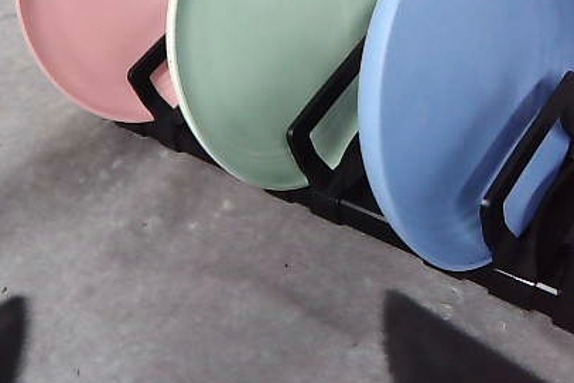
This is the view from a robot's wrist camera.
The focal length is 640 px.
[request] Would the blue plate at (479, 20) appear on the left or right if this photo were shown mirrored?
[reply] Left.
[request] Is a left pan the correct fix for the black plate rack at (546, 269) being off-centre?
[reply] No.
